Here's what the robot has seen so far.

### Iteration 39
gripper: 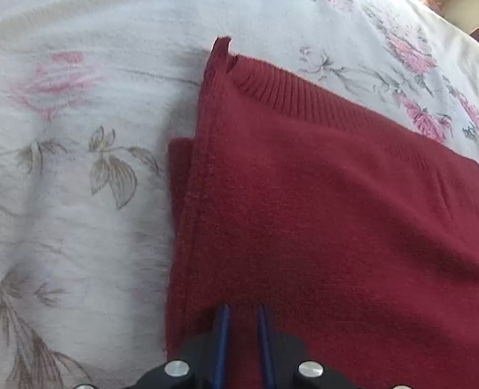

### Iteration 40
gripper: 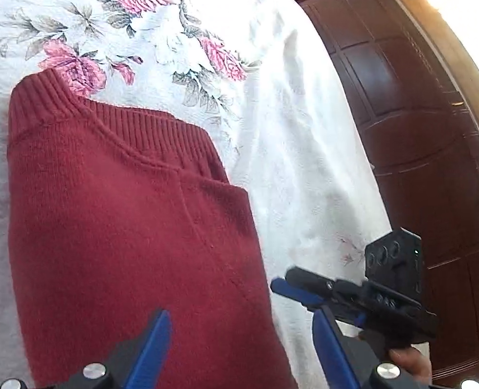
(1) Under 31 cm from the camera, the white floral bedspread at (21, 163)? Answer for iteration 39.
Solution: yes
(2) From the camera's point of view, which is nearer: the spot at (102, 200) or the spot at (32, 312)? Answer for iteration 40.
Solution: the spot at (32, 312)
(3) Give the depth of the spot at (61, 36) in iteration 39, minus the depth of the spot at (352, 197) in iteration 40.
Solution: -42.6 cm
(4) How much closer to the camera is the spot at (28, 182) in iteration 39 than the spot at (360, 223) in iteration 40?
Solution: 47.7 cm
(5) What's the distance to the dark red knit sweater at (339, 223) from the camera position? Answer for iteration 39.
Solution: 16.0 cm
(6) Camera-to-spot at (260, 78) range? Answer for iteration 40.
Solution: 58.4 cm
